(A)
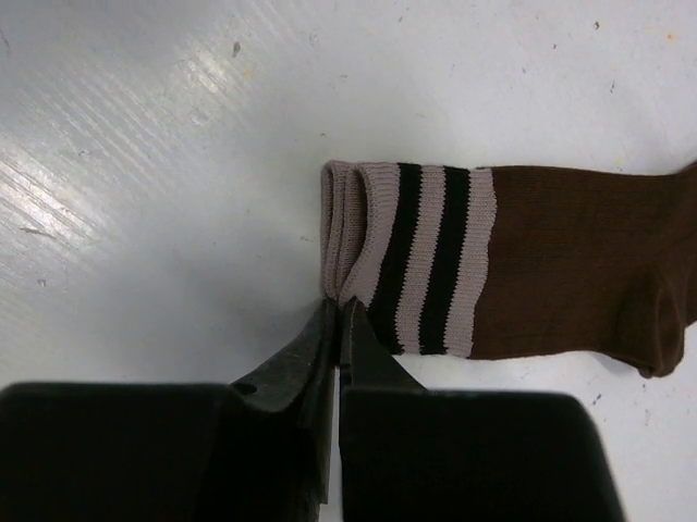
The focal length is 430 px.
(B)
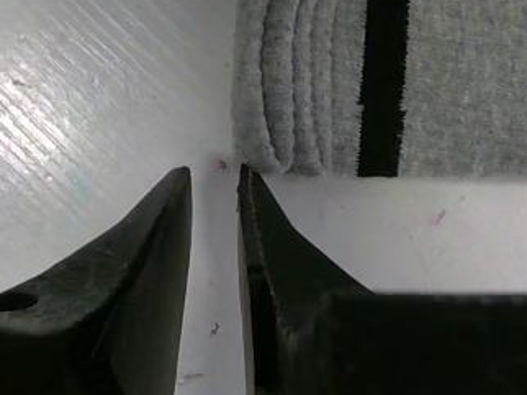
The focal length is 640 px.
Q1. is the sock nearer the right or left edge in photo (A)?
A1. Right.

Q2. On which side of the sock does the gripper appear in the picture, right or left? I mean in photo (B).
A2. Left.

